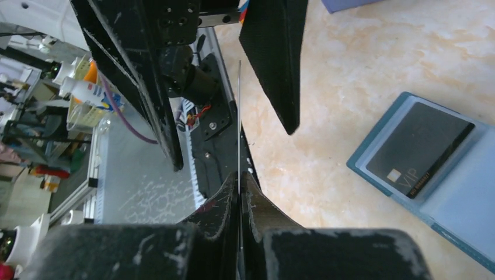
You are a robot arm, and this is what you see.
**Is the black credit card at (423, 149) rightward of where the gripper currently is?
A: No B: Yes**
B

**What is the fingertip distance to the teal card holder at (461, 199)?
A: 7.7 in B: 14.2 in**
A

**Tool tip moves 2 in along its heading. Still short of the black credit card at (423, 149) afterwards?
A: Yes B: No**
A

